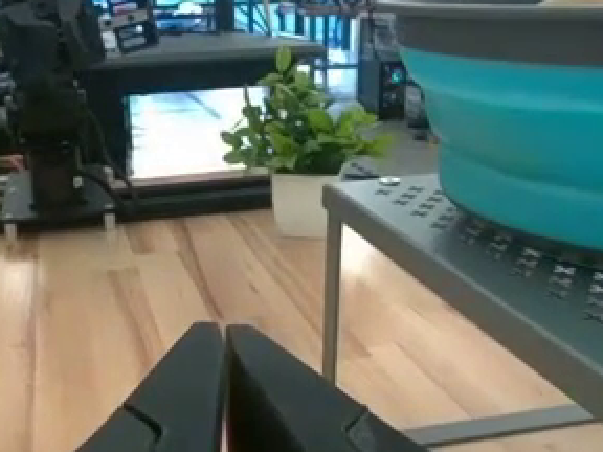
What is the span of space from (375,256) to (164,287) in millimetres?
204

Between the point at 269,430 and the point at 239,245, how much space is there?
607 mm

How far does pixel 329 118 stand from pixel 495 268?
1.429ft

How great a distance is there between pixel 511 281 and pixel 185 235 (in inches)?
20.08

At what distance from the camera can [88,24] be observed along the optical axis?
1.814ft

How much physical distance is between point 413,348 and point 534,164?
297 millimetres

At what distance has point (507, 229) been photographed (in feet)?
0.818

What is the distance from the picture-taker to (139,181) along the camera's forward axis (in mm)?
805

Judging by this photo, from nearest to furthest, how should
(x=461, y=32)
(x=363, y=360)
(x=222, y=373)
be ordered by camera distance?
(x=222, y=373) < (x=461, y=32) < (x=363, y=360)

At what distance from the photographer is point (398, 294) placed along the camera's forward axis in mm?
585

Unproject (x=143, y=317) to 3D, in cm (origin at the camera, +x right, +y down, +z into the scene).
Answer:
(-12.6, 7.3, 53.0)

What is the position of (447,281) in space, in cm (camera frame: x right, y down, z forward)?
(4.8, 1.9, 24.3)

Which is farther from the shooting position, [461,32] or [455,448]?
[455,448]

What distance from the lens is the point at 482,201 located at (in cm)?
25.3

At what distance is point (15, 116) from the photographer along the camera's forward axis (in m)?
0.664

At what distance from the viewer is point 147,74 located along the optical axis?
1092mm

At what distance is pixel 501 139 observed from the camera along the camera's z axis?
0.746 ft

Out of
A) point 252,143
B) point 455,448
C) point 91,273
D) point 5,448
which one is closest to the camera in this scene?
point 5,448

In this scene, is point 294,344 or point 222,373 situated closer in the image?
point 222,373

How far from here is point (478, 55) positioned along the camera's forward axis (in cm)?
21.0

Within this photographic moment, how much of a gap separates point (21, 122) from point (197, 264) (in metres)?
0.240

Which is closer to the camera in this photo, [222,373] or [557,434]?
[222,373]

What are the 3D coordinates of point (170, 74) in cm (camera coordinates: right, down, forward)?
(-21.5, -24.9, 110.0)
